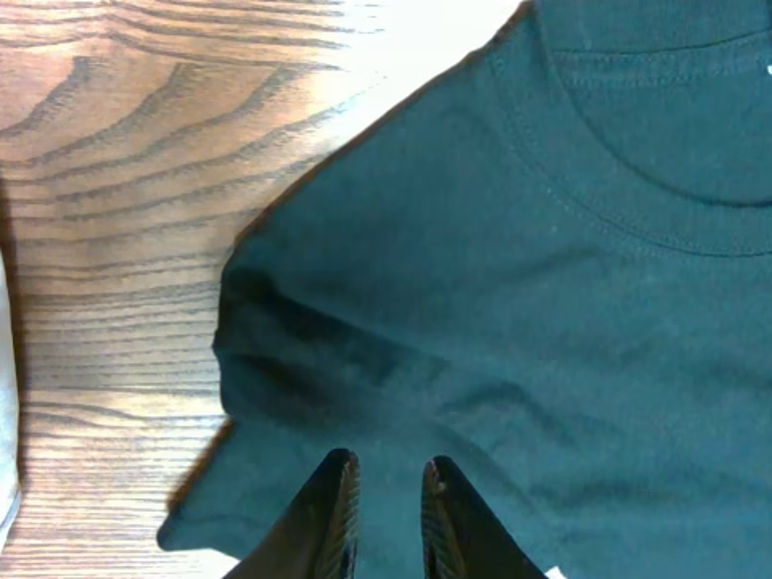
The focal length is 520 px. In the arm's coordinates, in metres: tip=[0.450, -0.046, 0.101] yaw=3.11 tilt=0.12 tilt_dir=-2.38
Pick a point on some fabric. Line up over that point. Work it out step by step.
Fabric: pixel (570, 291)
Going straight down, the gripper lands at: (367, 277)
Error right in the image ≈ 0.079 m
Error up in the image ≈ -0.007 m
Image right, in the arm's axes = (cos(yaw), sin(yaw)) = (cos(3.11), sin(3.11)) = (-1.000, 0.032)
Image up, in the arm's axes = (-sin(yaw), cos(yaw)) = (-0.032, -1.000)
Move = error right · image right + error up · image up = 0.079 · (-1.000, 0.032) + (-0.007) · (-0.032, -1.000) = (-0.079, 0.010) m
Target = tip + move = (0.450, -0.046) + (-0.079, 0.010) = (0.371, -0.036) m
Distance to move = √((-0.079)² + 0.010²) = 0.080 m
Lined up to begin with (within 0.02 m)? 0.080 ≥ 0.02, so no
